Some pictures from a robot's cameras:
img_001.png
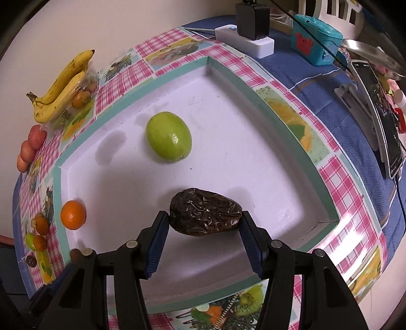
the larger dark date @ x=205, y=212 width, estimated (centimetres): 3
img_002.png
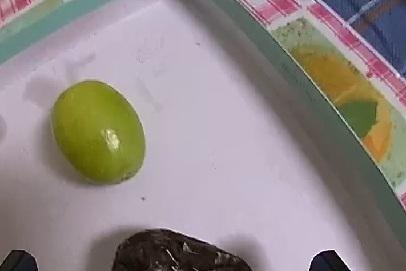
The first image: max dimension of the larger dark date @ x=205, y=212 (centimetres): 5
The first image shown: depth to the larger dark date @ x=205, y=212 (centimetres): 11
